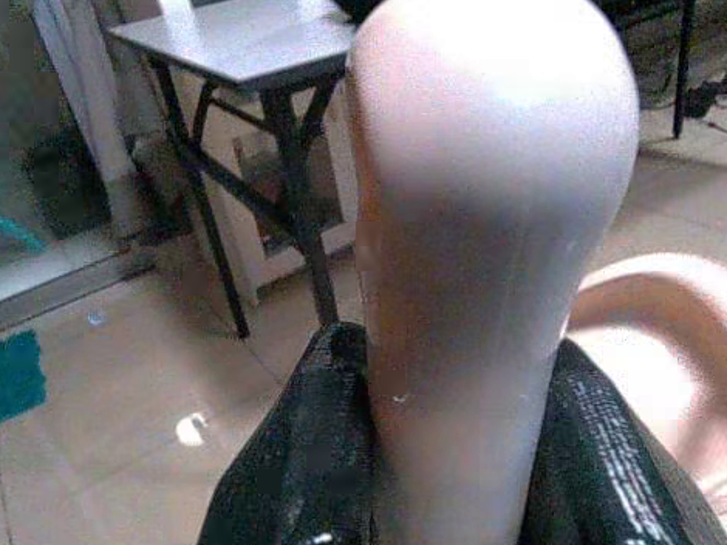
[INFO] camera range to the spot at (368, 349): 6.8 centimetres
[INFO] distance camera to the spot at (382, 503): 7.3 centimetres
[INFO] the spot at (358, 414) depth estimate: 6.6 centimetres
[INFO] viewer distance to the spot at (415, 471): 6.7 centimetres
